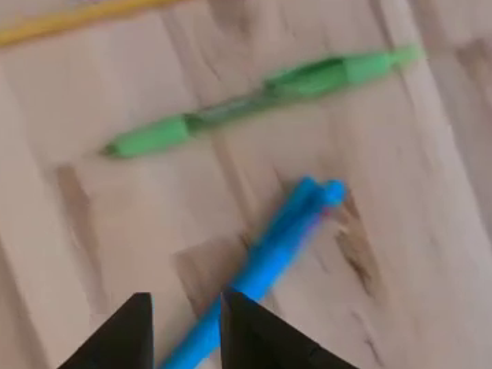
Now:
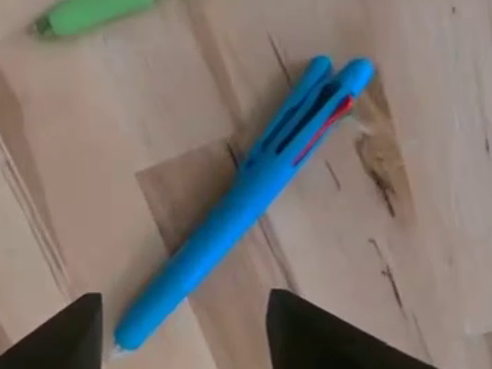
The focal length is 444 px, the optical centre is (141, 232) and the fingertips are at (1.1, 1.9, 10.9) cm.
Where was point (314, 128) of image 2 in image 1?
[302, 225]
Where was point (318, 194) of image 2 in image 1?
[311, 275]
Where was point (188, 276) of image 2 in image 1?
[210, 337]
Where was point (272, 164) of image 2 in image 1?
[274, 250]
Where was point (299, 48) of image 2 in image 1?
[292, 171]
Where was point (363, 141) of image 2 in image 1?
[342, 237]
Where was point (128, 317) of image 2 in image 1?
out of view
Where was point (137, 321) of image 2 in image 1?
out of view
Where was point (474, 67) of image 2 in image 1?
[418, 188]
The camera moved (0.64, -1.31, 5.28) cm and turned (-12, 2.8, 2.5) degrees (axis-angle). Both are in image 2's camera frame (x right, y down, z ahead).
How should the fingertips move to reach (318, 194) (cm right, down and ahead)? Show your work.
In image 1: (311, 275)
Lens distortion: small
With the camera's turn undone = (311, 275) rotated by (12, -2.8, -2.5) degrees = (287, 175)
Disparity in x = 287 - 318 = -31 px
Pixels from centre = 287 - 141 = 146 px
Depth = (focal length * move right - pixels from centre * move ahead) / disparity = (444 * 0.64 - 146 * 5.28) / (-31) = (284.16 - 770.88) / (-31) = -486.72 / (-31) = 15.7 cm
Right of the camera = (x - centre x) * depth / focal length = (318 - 141) * 15.7 / 444 = 6.3 cm
Down from the camera = (y - centre y) * depth / focal length = (194 - 232) * 15.7 / 444 = -1.3 cm
From the fingertips = (right, down, depth) - fingertips = (6.3, -1.3, 15.7) - (1.1, 1.9, 10.9) = (5.2, -3.2, 4.8) cm
Between the fingers? no
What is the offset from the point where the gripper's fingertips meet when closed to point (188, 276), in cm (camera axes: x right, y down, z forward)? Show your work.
In image 1: (210, 337)
Lens distortion: small
With the camera's turn undone = (210, 337) rotated by (12, -2.8, -2.5) degrees = (189, 239)
Disparity in y = 239 - 276 = -37 px
Pixels from centre = 239 - 232 = 7 px
Depth = (focal length * move down - pixels from centre * move ahead) / disparity = (444 * (-1.31) - 7 * 5.28) / (-37) = (-581.64 - 36.96) / (-37) = -618.6 / (-37) = 16.7 cm
Right of the camera = (x - centre x) * depth / focal length = (188 - 141) * 16.7 / 444 = 1.8 cm
Down from the camera = (y - centre y) * depth / focal length = (276 - 232) * 16.7 / 444 = 1.7 cm
From the fingertips = (right, down, depth) - fingertips = (1.8, 1.7, 16.7) - (1.1, 1.9, 10.9) = (0.7, -0.2, 5.8) cm
Between the fingers? no
